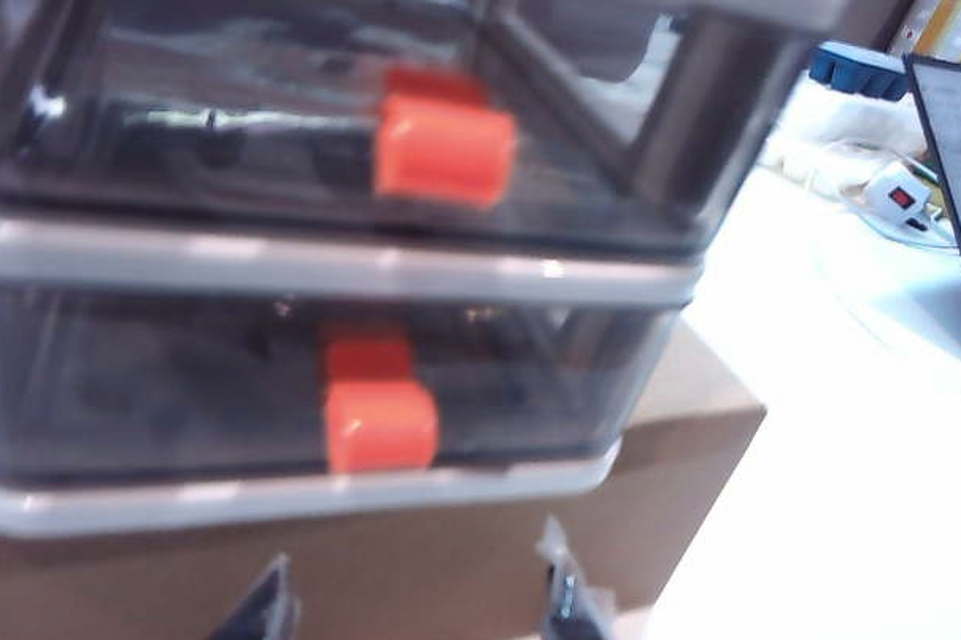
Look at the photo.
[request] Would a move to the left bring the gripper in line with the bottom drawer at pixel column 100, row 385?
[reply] yes
